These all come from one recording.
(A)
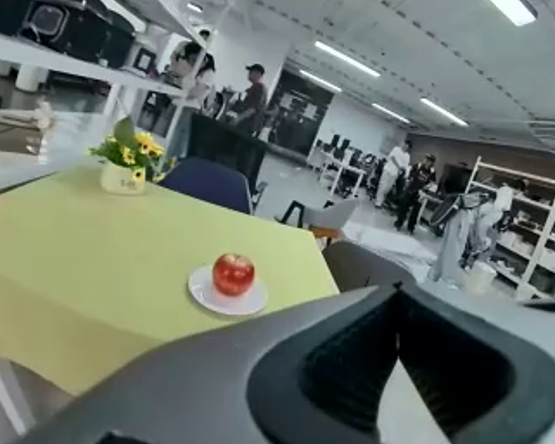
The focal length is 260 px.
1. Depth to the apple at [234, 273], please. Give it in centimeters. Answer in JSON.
{"answer_cm": 51}
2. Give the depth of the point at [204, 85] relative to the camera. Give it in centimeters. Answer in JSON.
{"answer_cm": 247}
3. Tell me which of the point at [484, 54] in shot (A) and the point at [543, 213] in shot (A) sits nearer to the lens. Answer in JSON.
{"answer": "point at [484, 54] in shot (A)"}
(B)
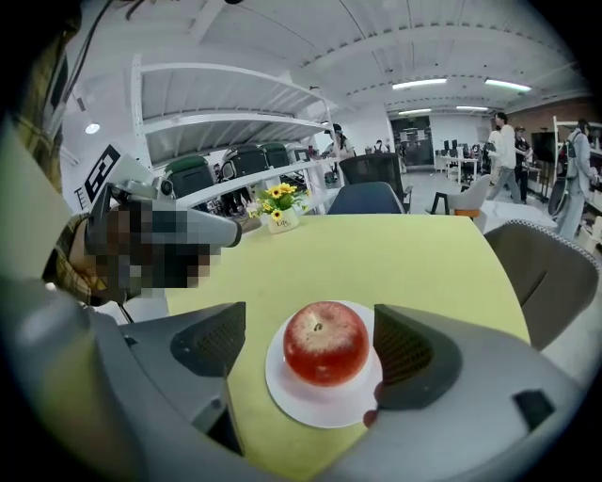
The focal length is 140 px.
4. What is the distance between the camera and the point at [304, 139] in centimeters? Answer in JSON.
{"answer_cm": 192}
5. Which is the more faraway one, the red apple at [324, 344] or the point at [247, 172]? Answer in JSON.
{"answer": "point at [247, 172]"}
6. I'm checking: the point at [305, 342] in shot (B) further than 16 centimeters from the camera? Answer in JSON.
{"answer": false}
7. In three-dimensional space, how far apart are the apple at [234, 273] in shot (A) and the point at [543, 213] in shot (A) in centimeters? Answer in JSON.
{"answer_cm": 458}
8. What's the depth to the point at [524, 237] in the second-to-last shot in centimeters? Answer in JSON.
{"answer_cm": 294}
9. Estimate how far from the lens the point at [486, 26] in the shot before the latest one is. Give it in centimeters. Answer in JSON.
{"answer_cm": 153}
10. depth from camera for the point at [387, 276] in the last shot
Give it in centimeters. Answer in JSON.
{"answer_cm": 23}
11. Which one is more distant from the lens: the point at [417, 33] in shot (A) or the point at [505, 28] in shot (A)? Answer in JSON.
{"answer": "point at [417, 33] in shot (A)"}
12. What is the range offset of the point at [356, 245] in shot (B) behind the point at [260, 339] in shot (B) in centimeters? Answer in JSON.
{"answer_cm": 16}
